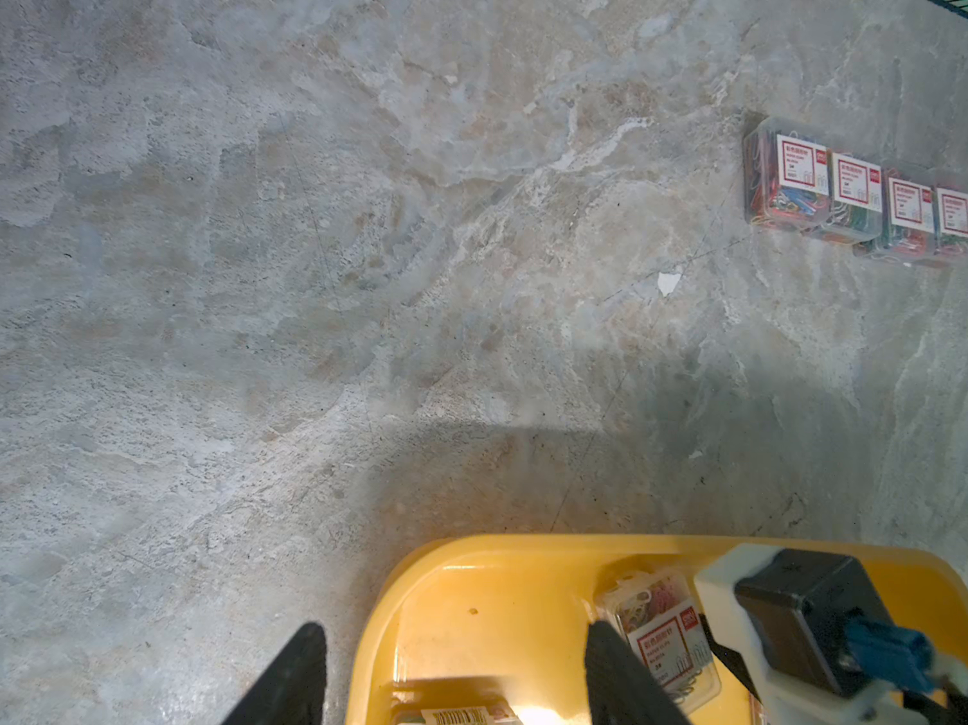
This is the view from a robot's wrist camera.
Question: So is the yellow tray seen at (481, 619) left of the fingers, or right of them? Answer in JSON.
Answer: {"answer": "right"}

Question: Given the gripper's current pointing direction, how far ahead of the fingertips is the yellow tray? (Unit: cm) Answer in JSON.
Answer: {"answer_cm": 10}

